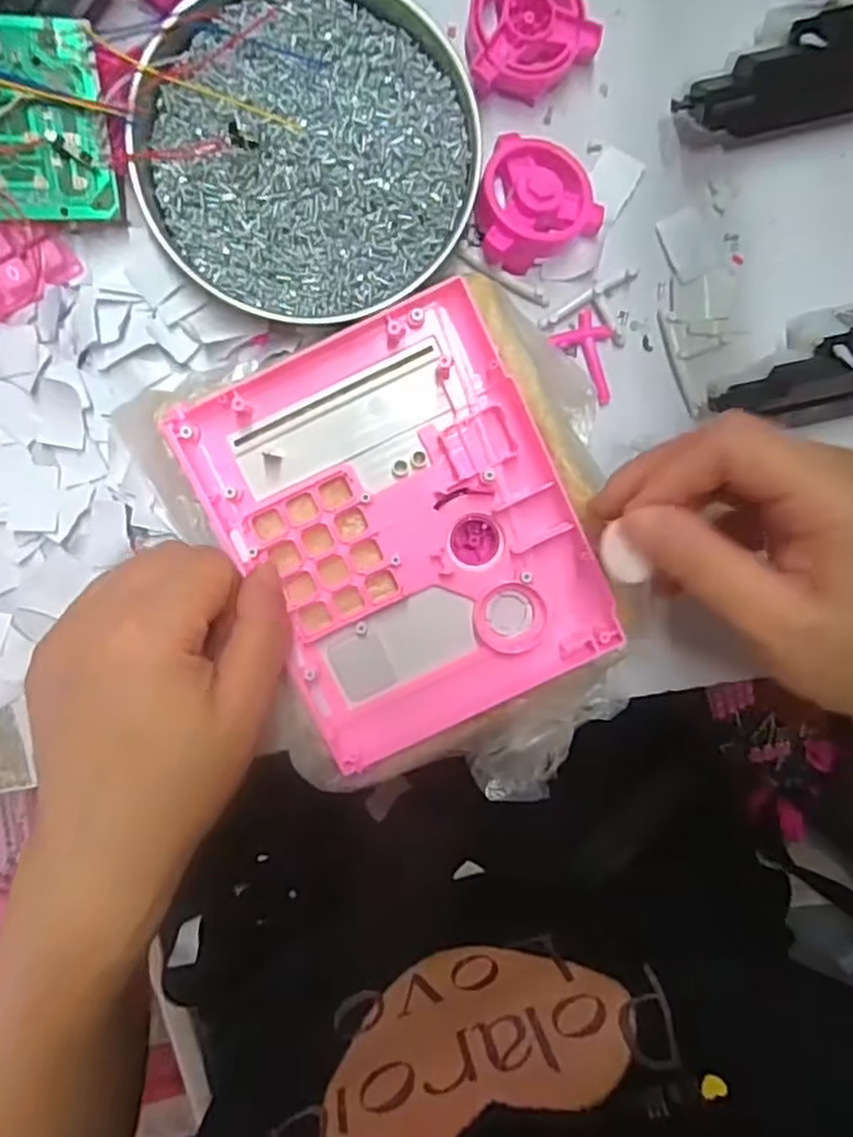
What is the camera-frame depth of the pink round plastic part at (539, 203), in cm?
29.9
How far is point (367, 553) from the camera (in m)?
0.282
